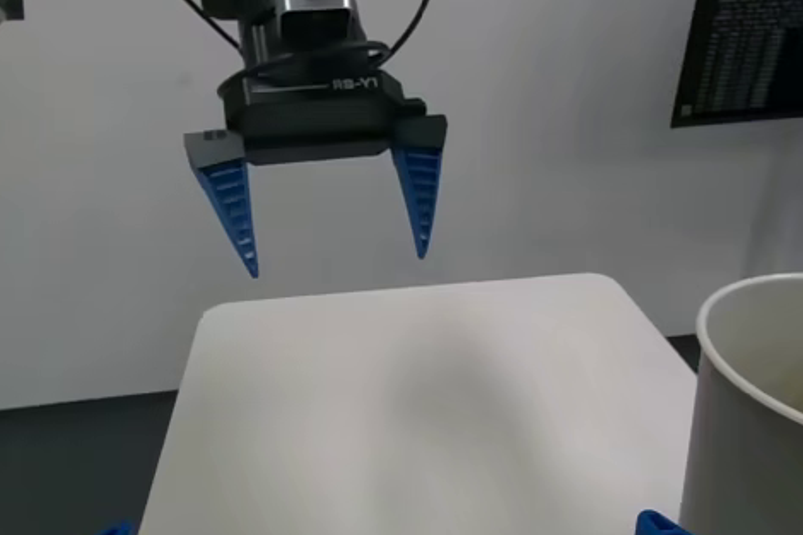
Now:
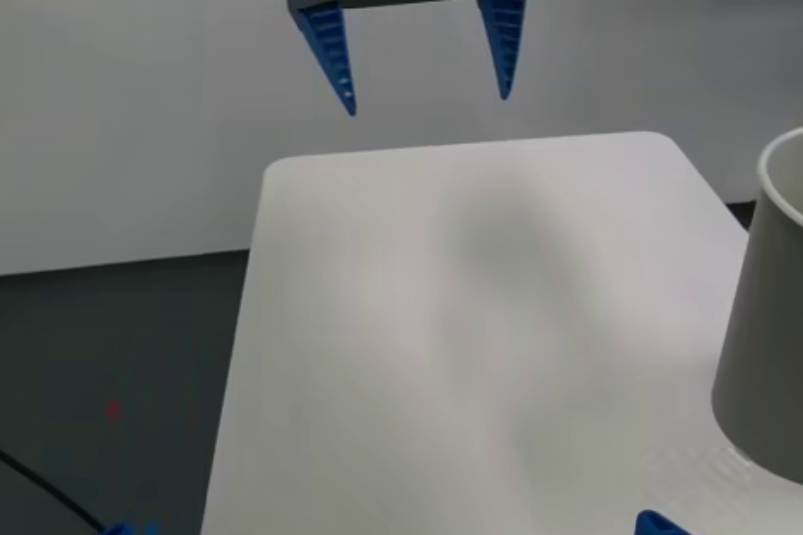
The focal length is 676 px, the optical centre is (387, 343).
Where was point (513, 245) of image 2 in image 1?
[456, 395]
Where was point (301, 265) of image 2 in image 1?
[228, 420]
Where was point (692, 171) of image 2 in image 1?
[638, 314]
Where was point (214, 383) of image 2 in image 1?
hidden
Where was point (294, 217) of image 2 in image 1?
[226, 367]
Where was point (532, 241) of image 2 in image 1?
[476, 391]
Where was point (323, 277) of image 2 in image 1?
[251, 434]
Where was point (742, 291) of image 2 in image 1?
[693, 456]
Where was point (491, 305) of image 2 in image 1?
[431, 463]
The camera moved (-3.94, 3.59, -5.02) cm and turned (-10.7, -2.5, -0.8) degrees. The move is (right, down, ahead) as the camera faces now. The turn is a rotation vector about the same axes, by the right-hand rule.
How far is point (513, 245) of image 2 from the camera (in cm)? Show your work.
Match in image 1: (456, 395)
Lens distortion: small
Without the rotation = (456, 395) rotated by (10.7, 2.5, 0.8) degrees = (486, 269)
Disparity in x = 486 − 513 = -27 px
Pixels from centre = 486 − 387 = 99 px
Depth = (focal length × move right − pixels from centre × move ahead) / disparity = (676 × (-3.94) − 99 × (-5.02)) / (-27) = (-2663.44 − (-496.98)) / (-27) = -2166.46 / (-27) = 80.2 cm
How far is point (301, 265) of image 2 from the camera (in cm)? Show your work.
Match in image 1: (228, 420)
Lens distortion: small
Without the rotation = (228, 420) rotated by (10.7, 2.5, 0.8) degrees = (259, 291)
Disparity in x = 259 − 301 = -42 px
Pixels from centre = 259 − 387 = -128 px
Depth = (focal length × move right − pixels from centre × move ahead) / disparity = (676 × (-3.94) − (-128) × (-5.02)) / (-42) = (-2663.44 − 642.56) / (-42) = -3306 / (-42) = 78.7 cm
